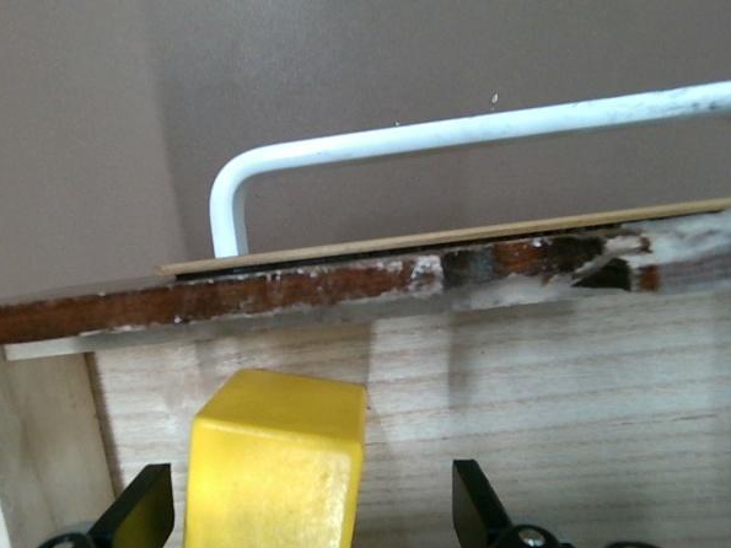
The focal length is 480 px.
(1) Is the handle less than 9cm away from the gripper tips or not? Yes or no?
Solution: No.
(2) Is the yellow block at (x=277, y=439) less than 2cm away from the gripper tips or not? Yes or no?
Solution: No.
